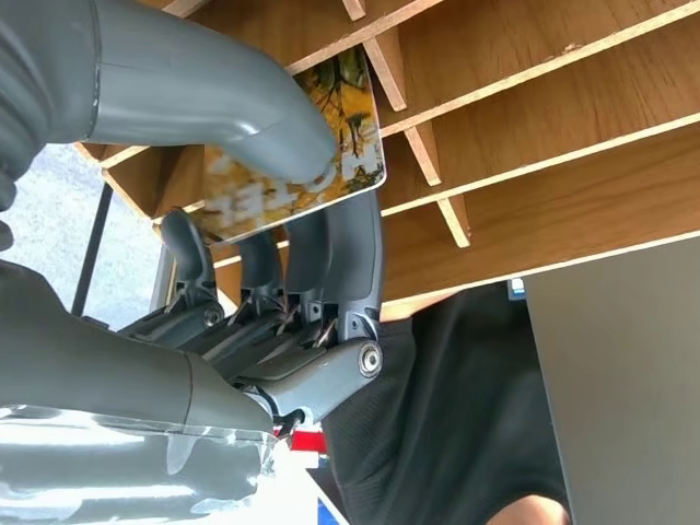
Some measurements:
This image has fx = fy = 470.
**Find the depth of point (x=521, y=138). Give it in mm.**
Looks like 135 mm.

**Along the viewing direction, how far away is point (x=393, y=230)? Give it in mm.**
Approximately 177 mm.

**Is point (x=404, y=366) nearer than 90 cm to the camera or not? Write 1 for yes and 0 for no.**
1

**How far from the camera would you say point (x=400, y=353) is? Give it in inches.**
Looks like 25.1 in.

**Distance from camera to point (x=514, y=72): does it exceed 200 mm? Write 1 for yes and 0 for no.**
0

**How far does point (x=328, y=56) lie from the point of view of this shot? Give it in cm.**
Roughly 11.8 cm.

